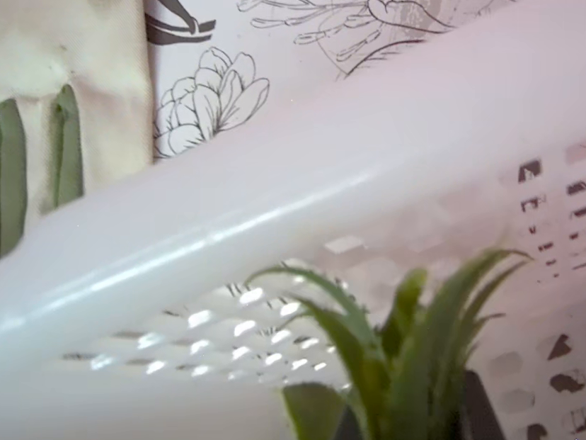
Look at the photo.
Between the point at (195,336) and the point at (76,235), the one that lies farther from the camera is the point at (195,336).
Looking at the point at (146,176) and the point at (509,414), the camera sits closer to the point at (146,176).
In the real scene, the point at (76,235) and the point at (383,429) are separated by 0.054 m, point to point.
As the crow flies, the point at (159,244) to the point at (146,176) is 0.011 m.
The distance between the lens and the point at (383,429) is 0.076 m.
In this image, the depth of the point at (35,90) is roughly 0.236 m.
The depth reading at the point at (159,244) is 0.078 m.
